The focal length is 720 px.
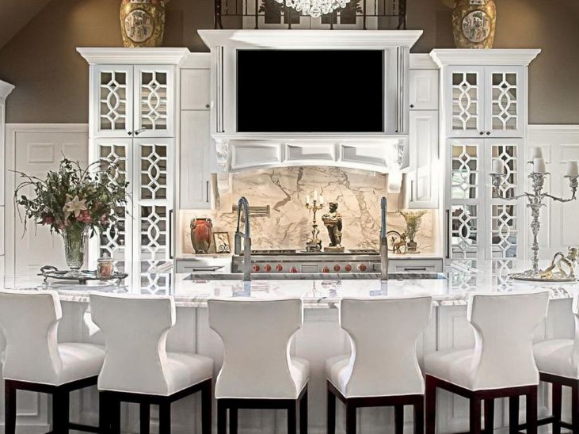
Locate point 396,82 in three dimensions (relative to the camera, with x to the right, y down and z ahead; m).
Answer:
(0.92, -1.15, 6.16)

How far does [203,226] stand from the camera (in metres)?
6.43

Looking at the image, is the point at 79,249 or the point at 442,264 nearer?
the point at 79,249

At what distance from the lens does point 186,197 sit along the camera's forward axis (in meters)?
6.27

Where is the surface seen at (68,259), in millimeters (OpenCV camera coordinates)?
(-1268, 243, 4114)

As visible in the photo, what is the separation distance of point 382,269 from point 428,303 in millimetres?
1011

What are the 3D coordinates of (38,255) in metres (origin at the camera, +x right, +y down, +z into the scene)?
(-2.37, 0.36, 6.78)

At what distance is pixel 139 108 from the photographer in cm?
616

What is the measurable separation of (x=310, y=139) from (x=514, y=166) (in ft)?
5.85

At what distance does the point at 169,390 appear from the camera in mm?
3163

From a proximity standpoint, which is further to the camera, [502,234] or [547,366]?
[502,234]

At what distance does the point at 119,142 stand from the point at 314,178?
71.5 inches

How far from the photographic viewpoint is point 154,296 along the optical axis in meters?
3.11

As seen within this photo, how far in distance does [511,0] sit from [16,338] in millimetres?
5432

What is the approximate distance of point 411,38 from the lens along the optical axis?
610cm

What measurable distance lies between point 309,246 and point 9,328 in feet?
11.0

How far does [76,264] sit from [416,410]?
6.85ft

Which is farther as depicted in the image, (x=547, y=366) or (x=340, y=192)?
(x=340, y=192)

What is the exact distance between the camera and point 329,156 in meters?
6.27

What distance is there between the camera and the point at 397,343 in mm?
3077

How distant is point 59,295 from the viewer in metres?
3.57
